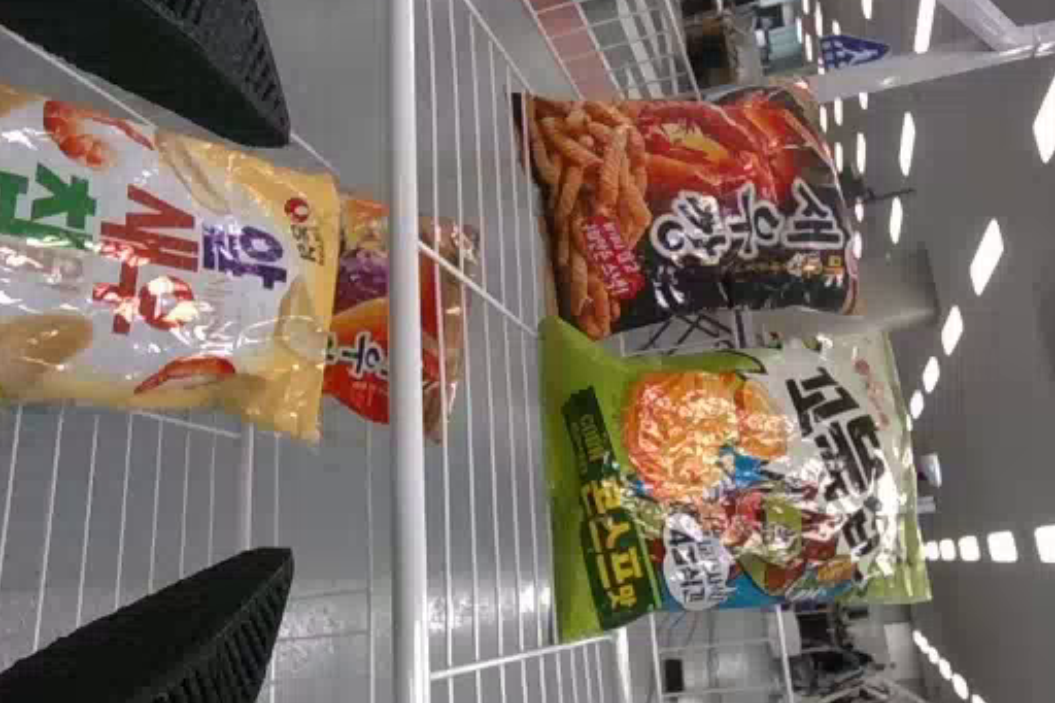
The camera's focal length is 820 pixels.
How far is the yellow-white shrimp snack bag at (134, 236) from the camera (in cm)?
46.3
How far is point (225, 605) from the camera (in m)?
0.13
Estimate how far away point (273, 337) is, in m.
0.48
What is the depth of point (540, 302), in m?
0.47
